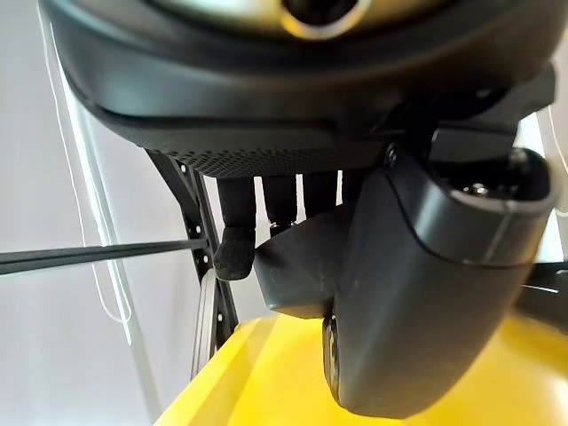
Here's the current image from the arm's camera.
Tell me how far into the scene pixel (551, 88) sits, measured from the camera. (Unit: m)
About 0.053 metres.
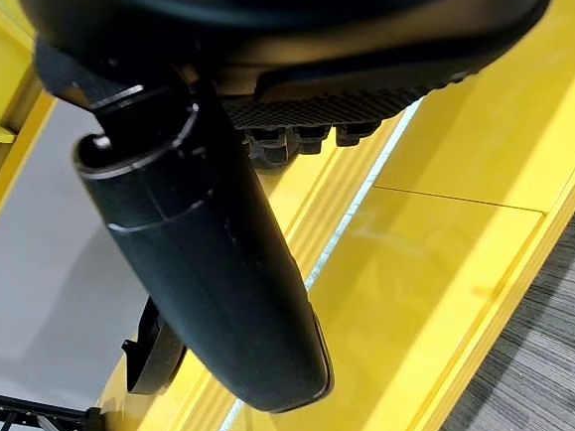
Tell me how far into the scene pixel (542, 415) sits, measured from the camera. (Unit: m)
About 0.466 metres.
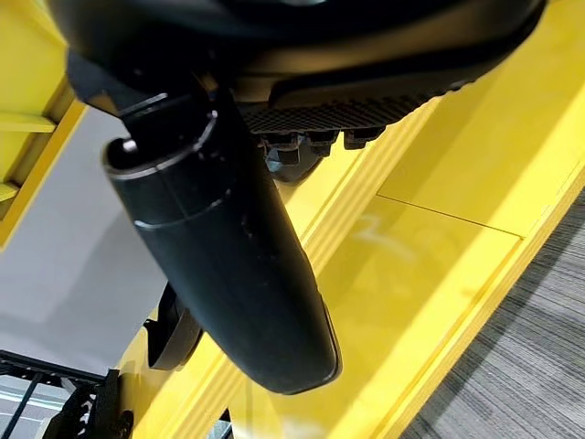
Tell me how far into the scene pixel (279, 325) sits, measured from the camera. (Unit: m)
About 0.065 metres.
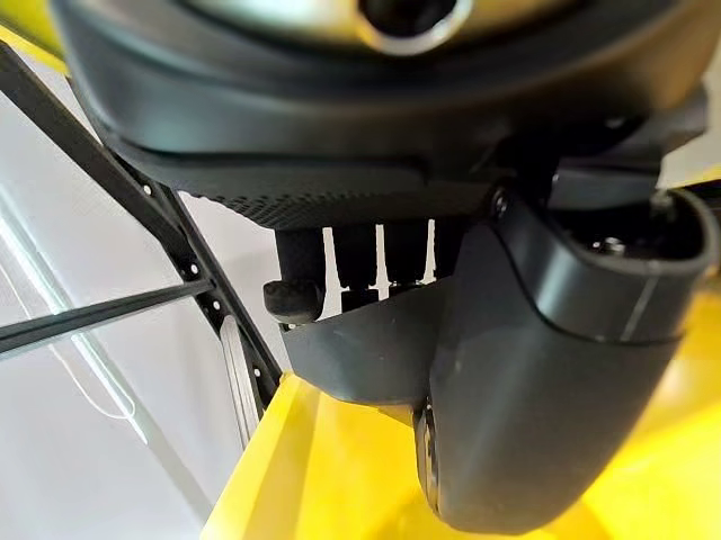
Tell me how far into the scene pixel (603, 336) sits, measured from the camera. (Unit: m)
About 0.048 metres.
